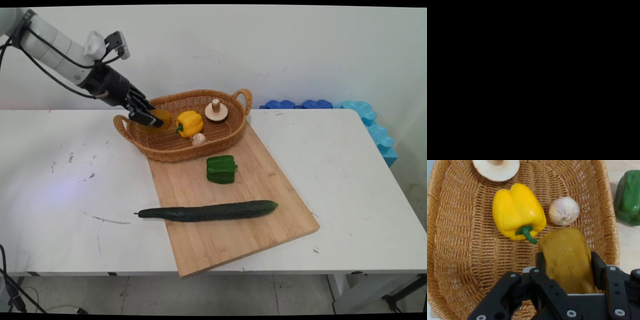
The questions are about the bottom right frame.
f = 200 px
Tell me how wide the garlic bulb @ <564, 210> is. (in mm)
Looks like 48 mm.
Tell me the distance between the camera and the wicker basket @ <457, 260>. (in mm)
316 mm or so.
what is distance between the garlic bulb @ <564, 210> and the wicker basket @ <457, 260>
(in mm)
roughly 183 mm
